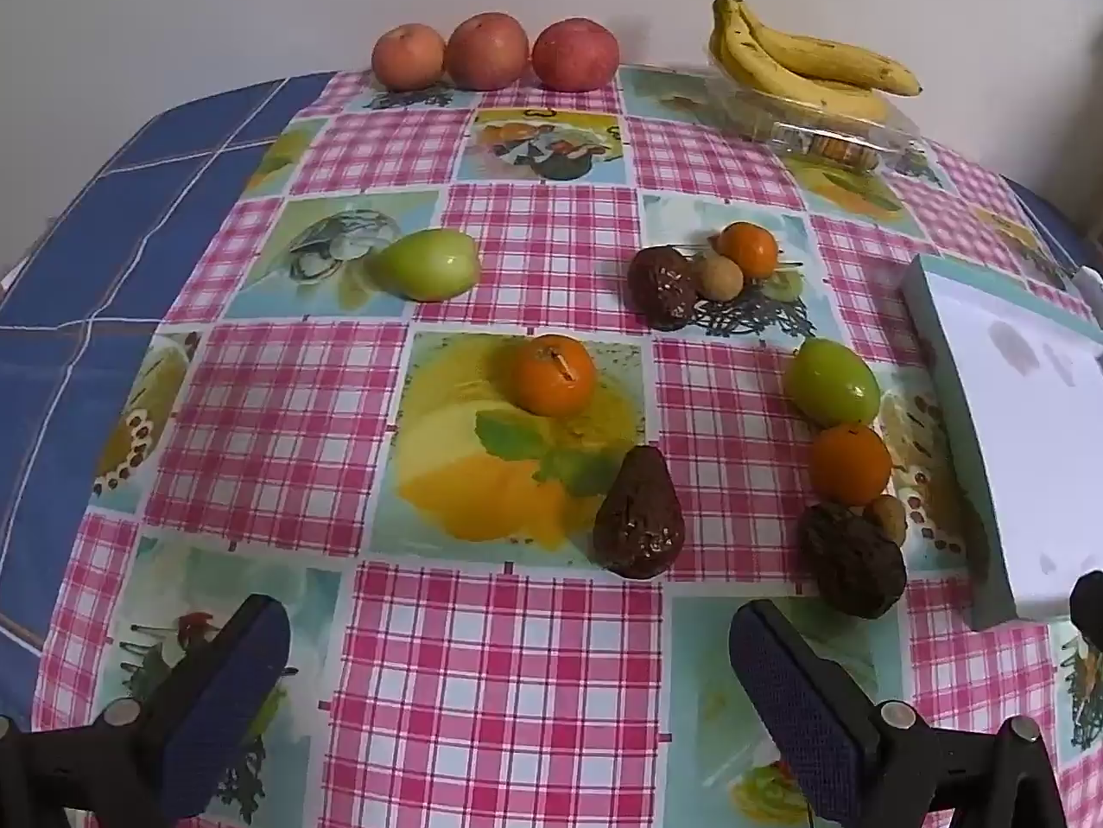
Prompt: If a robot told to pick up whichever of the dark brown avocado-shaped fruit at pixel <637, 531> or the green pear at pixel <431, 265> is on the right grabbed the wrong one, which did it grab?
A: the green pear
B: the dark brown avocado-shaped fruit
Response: A: the green pear

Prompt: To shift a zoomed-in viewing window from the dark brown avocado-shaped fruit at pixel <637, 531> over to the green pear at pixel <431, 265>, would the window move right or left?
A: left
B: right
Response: A: left

